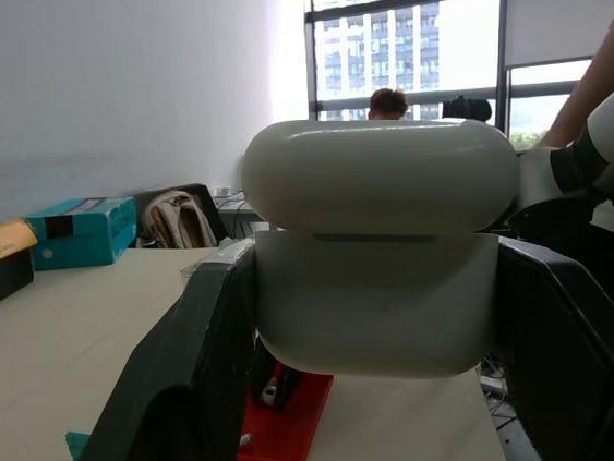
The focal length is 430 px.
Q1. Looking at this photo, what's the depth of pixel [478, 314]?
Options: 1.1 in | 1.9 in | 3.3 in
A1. 3.3 in

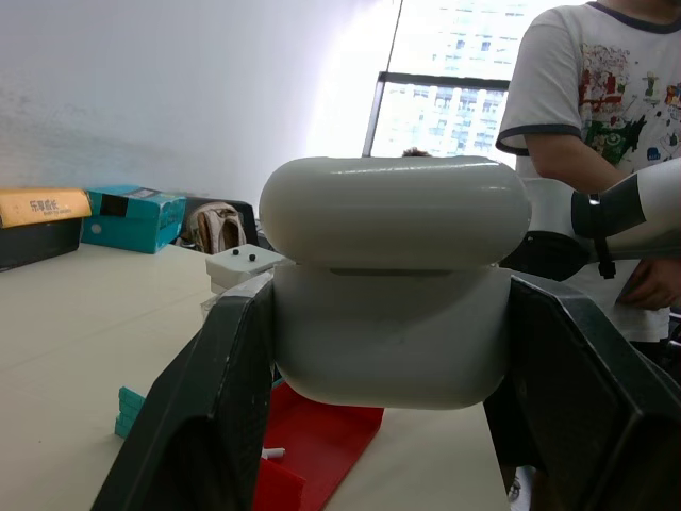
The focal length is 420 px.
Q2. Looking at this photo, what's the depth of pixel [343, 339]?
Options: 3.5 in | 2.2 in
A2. 3.5 in

